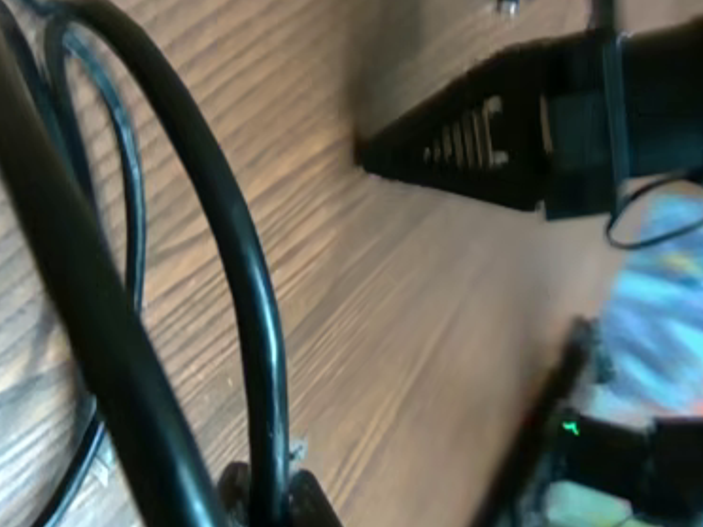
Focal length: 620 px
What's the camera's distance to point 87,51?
Point 87,51 has a depth from the camera of 17.0cm.
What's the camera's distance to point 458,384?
Point 458,384 has a depth from the camera of 43.1cm.
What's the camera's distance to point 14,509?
Point 14,509 has a depth from the camera of 16.9cm.
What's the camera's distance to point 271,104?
Point 271,104 has a depth from the camera of 23.8cm.
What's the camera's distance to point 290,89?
Point 290,89 has a depth from the camera of 24.6cm.
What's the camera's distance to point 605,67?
Point 605,67 has a depth from the camera of 22.9cm.
